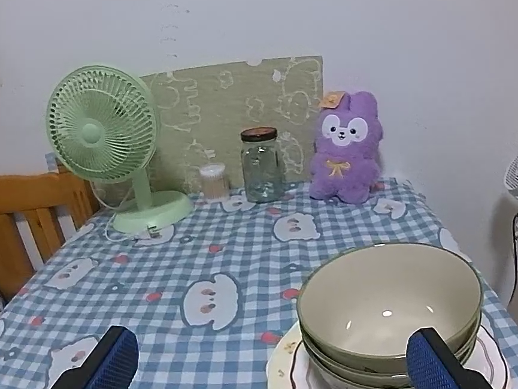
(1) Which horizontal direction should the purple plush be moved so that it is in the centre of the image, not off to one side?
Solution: left
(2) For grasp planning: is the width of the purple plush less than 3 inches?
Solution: No
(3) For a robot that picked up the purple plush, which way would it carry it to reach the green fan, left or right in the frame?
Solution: left
